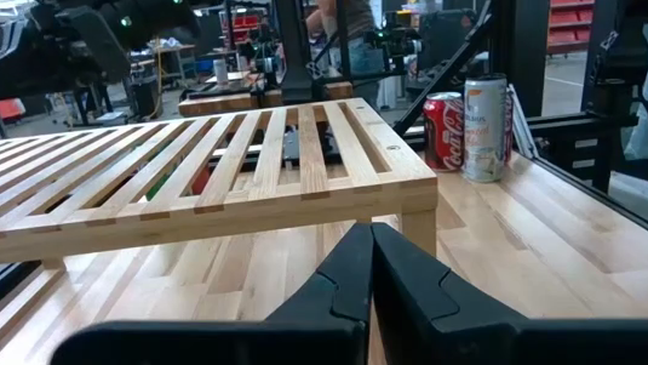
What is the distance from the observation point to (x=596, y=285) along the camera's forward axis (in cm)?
35.7

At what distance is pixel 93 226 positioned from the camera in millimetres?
201

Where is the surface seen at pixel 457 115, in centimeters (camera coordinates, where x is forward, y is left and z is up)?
(60.9, -21.0, 10.5)

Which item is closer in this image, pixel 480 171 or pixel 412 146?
pixel 480 171

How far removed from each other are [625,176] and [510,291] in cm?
301.7

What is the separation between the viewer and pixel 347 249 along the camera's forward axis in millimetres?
87

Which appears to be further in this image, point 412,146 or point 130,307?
point 412,146

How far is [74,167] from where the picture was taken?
29.3 cm

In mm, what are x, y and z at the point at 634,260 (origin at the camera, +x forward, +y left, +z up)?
(384, -313, -78)

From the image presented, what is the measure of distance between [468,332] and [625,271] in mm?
431

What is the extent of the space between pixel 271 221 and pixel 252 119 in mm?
211

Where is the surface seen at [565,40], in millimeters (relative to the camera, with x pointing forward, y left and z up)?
(5093, -3249, 1909)

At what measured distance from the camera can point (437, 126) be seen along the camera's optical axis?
0.63m

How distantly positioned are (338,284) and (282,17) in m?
0.67

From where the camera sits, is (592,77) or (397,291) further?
(592,77)

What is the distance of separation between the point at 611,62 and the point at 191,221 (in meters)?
0.86

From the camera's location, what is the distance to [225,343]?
36 millimetres

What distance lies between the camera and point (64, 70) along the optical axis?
0.33m

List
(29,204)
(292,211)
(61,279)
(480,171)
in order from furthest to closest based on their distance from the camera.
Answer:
(480,171) > (61,279) > (29,204) > (292,211)

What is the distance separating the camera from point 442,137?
628 millimetres

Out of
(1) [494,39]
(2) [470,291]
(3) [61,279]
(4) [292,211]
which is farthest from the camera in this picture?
(1) [494,39]

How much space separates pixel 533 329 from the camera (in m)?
0.04

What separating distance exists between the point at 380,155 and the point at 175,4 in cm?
27.9
